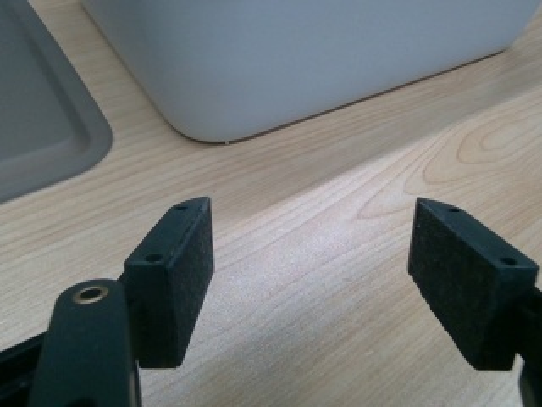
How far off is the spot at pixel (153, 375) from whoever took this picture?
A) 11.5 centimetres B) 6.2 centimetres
A
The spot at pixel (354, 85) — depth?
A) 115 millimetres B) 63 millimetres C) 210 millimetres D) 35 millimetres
C
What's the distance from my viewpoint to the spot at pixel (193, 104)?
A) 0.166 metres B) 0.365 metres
A
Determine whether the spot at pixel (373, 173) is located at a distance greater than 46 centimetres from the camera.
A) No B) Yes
A
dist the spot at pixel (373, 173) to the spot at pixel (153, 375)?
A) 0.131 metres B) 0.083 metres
A
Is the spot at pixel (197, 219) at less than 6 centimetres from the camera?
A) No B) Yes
A
